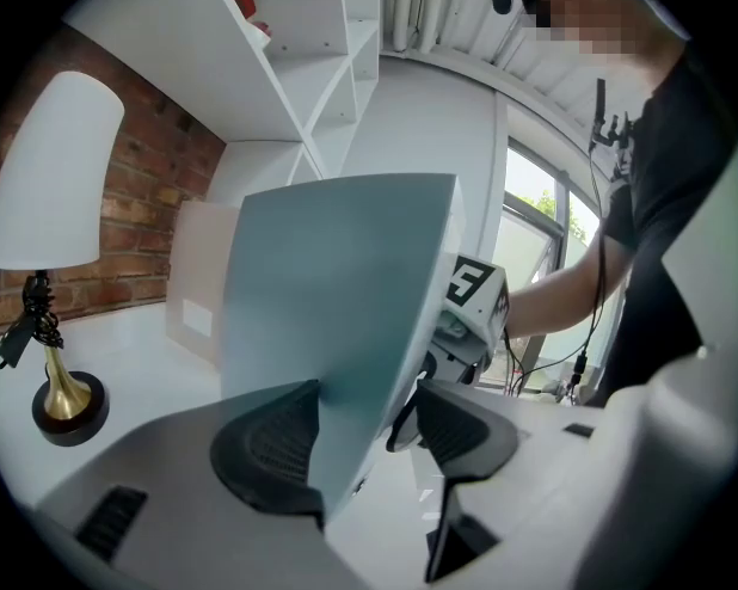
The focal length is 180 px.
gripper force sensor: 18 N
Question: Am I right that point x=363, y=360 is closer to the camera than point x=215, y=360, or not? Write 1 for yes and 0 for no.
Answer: 1

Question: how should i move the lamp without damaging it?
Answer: hold it by the base, upright

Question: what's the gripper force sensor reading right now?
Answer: 18 N

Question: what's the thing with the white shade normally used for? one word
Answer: lighting

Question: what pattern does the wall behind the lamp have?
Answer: reddish-brown brickwork

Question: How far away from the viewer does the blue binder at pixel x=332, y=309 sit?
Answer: About 9.3 cm.

